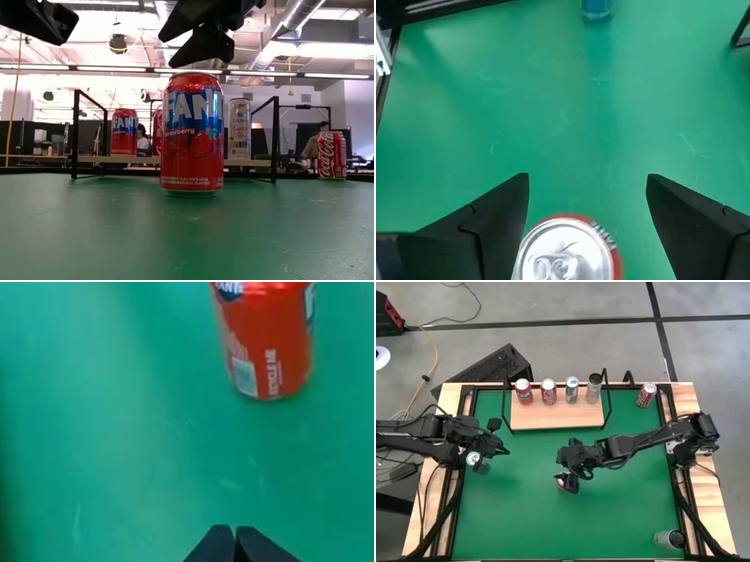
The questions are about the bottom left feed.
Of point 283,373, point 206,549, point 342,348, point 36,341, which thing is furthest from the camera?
point 36,341

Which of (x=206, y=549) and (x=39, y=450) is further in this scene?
(x=39, y=450)

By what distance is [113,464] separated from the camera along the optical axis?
356 mm

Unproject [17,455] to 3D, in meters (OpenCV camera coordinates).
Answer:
(-0.139, 0.028, 0.384)

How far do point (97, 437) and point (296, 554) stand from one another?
18.1cm

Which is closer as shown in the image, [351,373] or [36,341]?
[351,373]

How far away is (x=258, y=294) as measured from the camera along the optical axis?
0.273 metres

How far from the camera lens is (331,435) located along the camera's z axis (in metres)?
0.328

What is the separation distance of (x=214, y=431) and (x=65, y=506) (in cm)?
12.4

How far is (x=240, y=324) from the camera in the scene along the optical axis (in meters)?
0.292

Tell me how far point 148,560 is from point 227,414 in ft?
0.410

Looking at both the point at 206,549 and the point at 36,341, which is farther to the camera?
the point at 36,341

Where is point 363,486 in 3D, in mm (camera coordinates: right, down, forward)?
(115, 42, 301)

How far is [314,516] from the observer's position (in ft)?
0.971

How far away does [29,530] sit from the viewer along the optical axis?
13.36 inches

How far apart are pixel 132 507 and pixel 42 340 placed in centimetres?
21.2

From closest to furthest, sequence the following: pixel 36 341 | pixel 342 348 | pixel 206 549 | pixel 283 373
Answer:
1. pixel 206 549
2. pixel 283 373
3. pixel 342 348
4. pixel 36 341

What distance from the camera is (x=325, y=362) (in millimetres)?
366

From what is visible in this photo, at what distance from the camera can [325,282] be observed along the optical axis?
413 millimetres

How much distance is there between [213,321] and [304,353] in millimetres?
120

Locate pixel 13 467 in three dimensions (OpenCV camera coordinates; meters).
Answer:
(-0.140, 0.037, 0.377)

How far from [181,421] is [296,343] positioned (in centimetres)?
10.7

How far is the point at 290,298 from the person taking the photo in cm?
27.7
